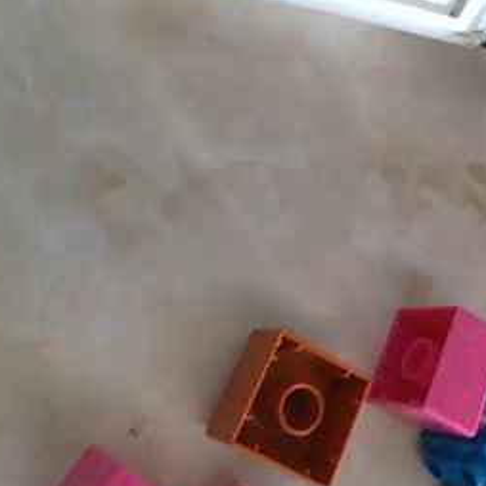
1. Dragging the pink brick at <441, 362> to the right in the image: toward the centre or away from the centre?
away from the centre
2. If the orange lego at <291, 400> drifted to the right in the image, would it gain clearance from the pink brick at <441, 362>?
no
